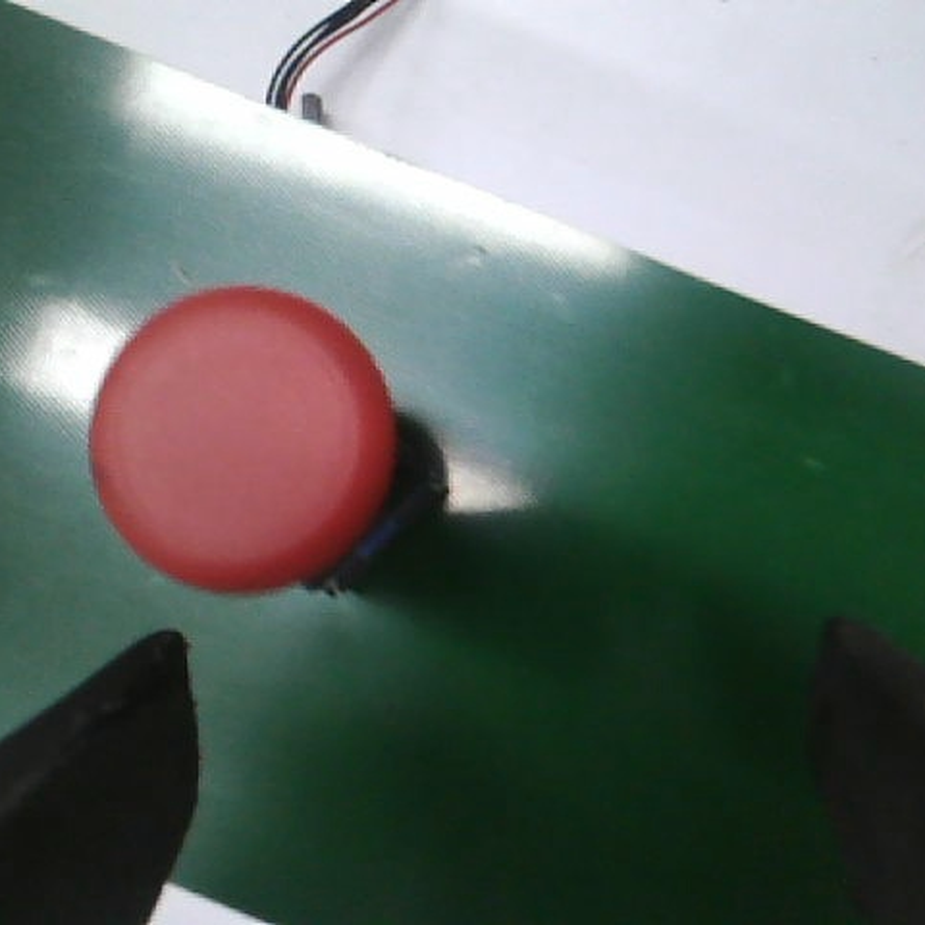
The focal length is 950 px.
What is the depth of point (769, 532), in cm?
19.3
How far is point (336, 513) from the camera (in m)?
0.090
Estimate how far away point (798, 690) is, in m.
0.190
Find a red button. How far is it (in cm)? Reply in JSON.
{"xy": [243, 424], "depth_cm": 9.0}
